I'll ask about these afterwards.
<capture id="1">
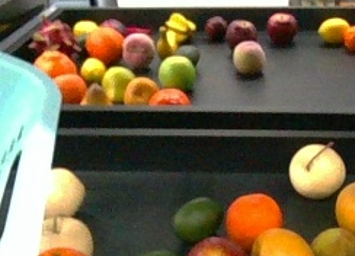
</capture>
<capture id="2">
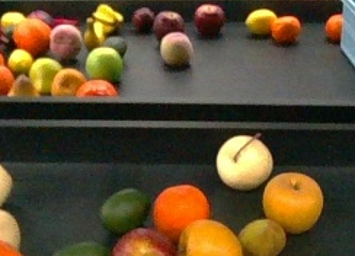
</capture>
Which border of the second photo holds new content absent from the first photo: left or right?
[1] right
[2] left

[1]

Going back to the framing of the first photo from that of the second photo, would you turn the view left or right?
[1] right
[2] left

[2]

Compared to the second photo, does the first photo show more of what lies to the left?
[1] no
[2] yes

[2]

